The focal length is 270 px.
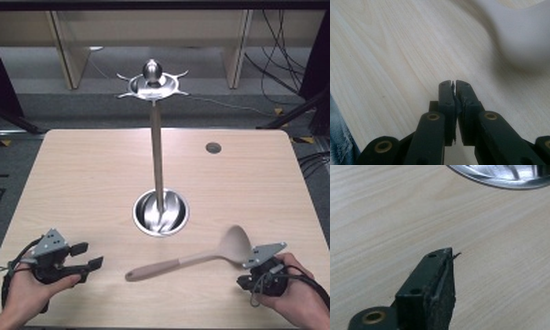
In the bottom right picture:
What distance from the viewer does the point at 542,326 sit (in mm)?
161

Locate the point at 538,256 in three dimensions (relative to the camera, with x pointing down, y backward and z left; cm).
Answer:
(0.7, -19.4, -7.5)

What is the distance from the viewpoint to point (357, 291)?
0.581ft

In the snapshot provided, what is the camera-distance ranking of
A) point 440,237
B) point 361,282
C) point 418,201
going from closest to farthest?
1. point 361,282
2. point 440,237
3. point 418,201

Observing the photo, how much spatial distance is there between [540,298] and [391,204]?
0.445ft

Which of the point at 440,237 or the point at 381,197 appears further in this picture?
the point at 381,197

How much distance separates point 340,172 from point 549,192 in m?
0.18

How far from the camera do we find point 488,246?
20.0 cm

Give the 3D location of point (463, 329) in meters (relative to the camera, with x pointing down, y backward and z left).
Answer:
(0.050, -0.161, -0.015)

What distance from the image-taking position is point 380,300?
174 millimetres

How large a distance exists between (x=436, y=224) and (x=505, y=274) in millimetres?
66

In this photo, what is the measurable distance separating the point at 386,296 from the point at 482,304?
0.06m

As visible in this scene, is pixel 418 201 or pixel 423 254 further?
pixel 418 201

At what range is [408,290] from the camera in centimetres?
7.6

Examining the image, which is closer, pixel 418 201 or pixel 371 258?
pixel 371 258

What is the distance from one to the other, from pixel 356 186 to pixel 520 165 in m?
0.15

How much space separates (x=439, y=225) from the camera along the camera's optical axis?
8.30 inches

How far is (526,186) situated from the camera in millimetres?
238

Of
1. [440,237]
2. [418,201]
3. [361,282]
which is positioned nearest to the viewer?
[361,282]

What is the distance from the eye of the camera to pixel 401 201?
0.23 meters

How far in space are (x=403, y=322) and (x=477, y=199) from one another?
0.17 meters

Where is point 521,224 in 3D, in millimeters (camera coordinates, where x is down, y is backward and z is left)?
(-20, -214, -68)

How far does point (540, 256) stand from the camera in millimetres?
195
